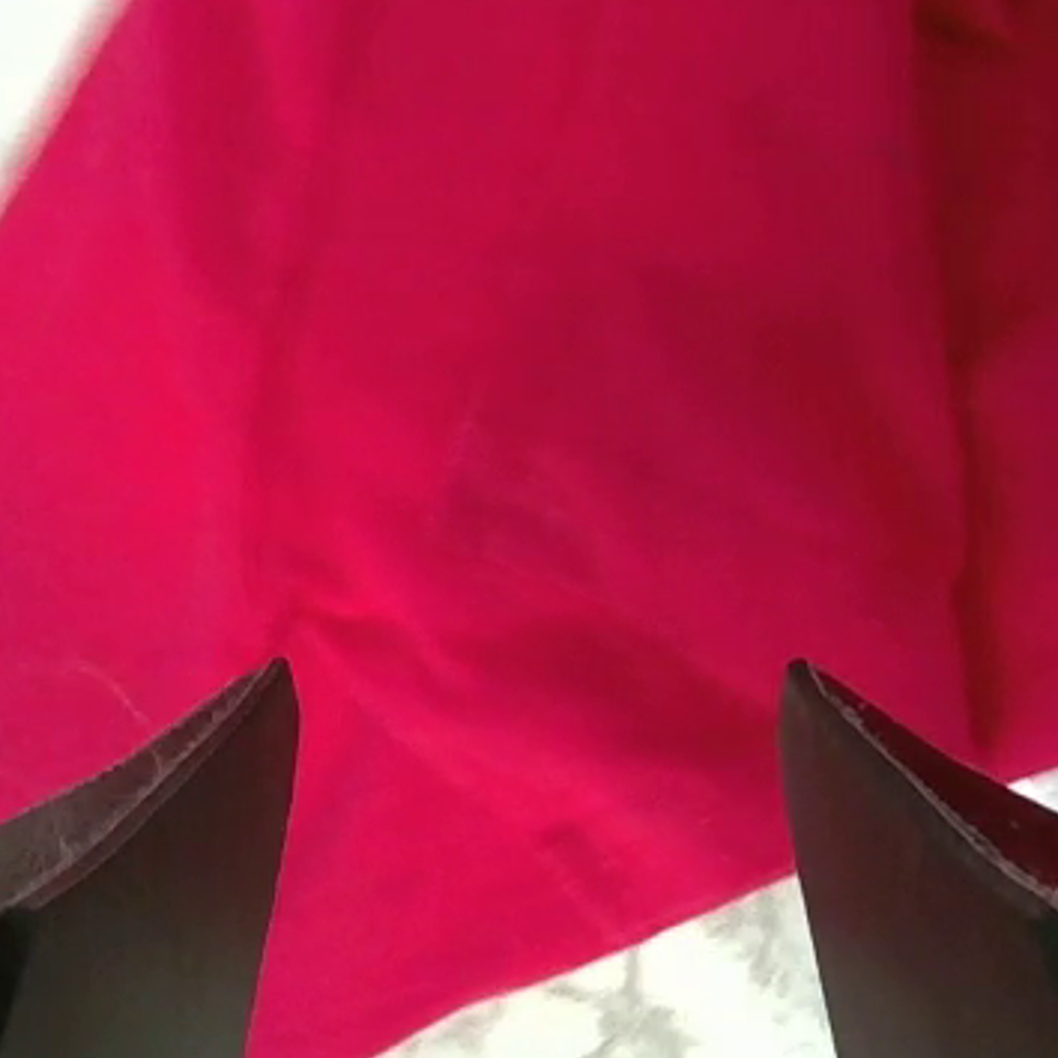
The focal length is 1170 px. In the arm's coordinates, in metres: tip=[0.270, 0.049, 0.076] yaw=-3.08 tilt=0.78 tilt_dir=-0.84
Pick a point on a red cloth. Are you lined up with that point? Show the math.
Red cloth: pixel (587, 270)
Where the gripper would land if lowered straight down: (719, 573)
Error right in the image ≈ -0.024 m
Error up in the image ≈ 0.050 m
Image right, in the arm's axes = (cos(yaw), sin(yaw)) = (cos(-3.08), sin(-3.08)) = (-0.998, -0.062)
Image up, in the arm's axes = (-sin(yaw), cos(yaw)) = (0.062, -0.998)
Move = error right · image right + error up · image up = -0.024 · (-0.998, -0.062) + 0.050 · (0.062, -0.998) = (0.027, -0.048) m
Target = tip + move = (0.270, 0.049) + (0.027, -0.048) = (0.297, 0.001) m
Distance to move = √(0.027² + (-0.048)²) = 0.055 m
Lined up (within 0.02 m)? 0.055 ≥ 0.02, so no
